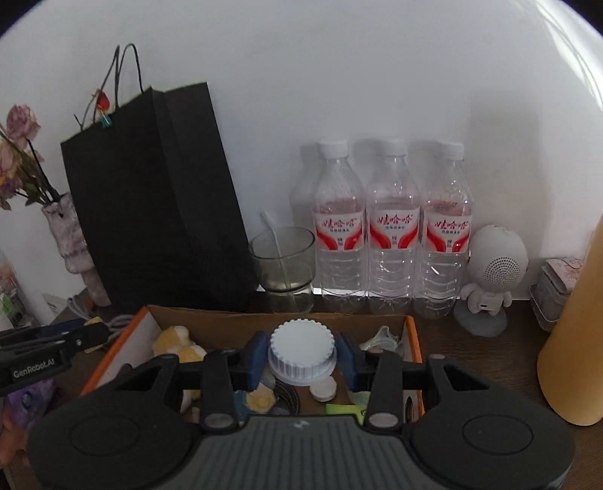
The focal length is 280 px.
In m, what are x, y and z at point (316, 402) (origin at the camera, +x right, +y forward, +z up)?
(0.014, 0.266, -0.135)

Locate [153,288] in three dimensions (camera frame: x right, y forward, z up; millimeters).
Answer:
(-212, 358, -24)

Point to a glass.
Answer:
[283,259]

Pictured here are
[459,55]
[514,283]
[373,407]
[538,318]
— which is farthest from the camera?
[538,318]

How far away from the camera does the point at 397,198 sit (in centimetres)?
27.9

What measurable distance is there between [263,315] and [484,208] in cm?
29.6

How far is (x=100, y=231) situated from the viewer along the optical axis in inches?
13.22

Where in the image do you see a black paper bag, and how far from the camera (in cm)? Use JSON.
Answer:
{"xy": [158, 203], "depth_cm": 27.2}

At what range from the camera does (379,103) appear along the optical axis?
0.859 feet

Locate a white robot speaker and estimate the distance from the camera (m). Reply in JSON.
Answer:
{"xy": [490, 278], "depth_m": 0.273}

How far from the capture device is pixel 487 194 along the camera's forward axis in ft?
0.923

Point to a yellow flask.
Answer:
(577, 339)

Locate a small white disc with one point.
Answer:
[323, 388]

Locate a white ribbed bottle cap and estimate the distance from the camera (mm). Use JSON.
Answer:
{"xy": [302, 352], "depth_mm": 126}

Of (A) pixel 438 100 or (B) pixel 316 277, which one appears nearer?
(A) pixel 438 100

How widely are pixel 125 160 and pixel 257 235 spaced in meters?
0.214

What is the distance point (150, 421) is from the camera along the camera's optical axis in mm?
50

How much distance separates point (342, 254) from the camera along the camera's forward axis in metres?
0.321

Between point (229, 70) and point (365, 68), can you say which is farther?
point (229, 70)

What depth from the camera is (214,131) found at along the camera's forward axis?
30.9 cm

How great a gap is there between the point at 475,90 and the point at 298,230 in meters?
0.289

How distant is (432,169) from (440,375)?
0.909ft

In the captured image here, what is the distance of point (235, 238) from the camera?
37.7 centimetres
